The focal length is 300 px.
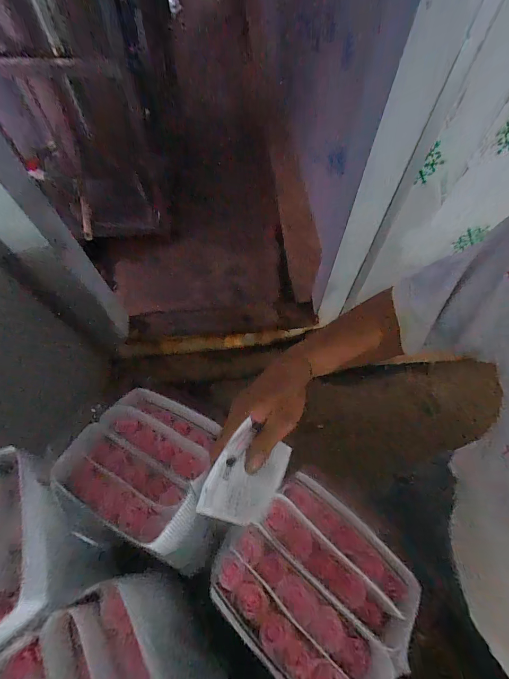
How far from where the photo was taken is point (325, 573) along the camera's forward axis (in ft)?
1.180

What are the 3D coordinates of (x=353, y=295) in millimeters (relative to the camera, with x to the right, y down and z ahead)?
(344, -153, 1050)

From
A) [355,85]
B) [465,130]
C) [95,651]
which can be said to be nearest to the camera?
[95,651]

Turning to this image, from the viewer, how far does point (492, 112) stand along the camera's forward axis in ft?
1.906

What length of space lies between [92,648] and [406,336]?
49.7 centimetres

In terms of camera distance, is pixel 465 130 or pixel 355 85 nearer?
pixel 355 85

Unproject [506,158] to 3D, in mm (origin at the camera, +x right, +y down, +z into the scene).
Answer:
(549, -394, 662)

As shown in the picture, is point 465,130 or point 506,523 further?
point 465,130

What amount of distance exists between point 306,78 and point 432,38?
21.7 cm

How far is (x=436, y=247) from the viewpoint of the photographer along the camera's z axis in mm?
901

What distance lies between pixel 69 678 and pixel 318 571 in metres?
0.286

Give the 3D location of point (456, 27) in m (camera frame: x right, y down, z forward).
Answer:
(0.296, -0.456, 0.444)

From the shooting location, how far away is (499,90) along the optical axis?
549mm

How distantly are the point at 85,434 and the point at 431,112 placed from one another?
80.6 cm

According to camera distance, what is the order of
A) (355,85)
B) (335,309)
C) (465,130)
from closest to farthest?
(355,85), (465,130), (335,309)

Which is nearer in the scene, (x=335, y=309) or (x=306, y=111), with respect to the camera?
(x=306, y=111)

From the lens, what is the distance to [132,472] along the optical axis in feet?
1.396

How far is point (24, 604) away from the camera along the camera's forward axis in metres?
0.321

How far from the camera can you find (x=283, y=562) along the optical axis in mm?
366

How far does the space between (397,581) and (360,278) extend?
0.824 metres

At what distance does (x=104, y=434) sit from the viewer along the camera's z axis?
17.77 inches

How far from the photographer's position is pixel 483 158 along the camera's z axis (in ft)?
2.157

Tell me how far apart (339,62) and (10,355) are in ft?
2.110
